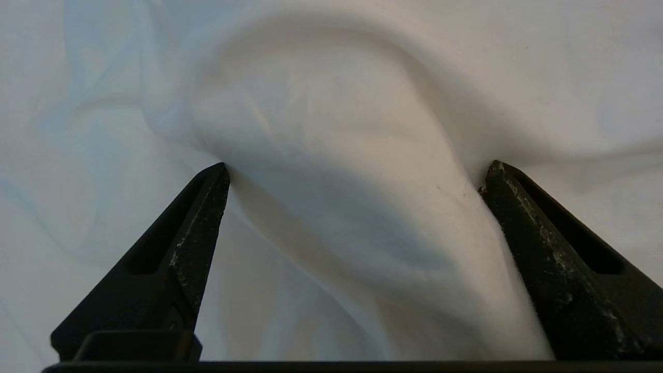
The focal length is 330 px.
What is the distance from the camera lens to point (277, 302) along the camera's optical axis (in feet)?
0.496

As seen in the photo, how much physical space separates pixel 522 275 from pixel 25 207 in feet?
0.871

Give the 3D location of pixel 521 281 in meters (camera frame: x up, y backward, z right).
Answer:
(-0.026, -0.092, 0.052)

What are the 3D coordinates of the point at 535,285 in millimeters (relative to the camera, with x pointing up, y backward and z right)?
(-26, -86, 52)

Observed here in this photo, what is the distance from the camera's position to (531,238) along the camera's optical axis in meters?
0.087

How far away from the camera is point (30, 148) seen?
0.681 ft

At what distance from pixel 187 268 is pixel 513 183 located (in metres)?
0.092

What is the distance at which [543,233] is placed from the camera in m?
0.082

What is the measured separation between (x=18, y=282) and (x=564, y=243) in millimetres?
270

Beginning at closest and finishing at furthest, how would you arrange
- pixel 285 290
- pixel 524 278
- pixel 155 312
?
pixel 155 312
pixel 524 278
pixel 285 290

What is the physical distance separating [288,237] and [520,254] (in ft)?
0.245

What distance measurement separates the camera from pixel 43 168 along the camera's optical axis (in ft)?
0.676

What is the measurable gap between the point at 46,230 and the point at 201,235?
0.177 meters

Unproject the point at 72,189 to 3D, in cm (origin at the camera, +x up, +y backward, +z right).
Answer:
(-0.2, -20.3, -16.0)

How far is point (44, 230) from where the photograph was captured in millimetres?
202

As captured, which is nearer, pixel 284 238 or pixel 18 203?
pixel 284 238

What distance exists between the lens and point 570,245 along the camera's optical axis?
3.01 inches

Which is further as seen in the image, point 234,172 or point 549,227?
point 234,172

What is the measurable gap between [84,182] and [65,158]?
0.93 inches

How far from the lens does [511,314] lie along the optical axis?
3.38 inches

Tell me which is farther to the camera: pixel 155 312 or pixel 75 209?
pixel 75 209

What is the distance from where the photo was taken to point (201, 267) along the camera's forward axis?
3.57 inches

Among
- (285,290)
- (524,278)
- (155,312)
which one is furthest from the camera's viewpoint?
(285,290)
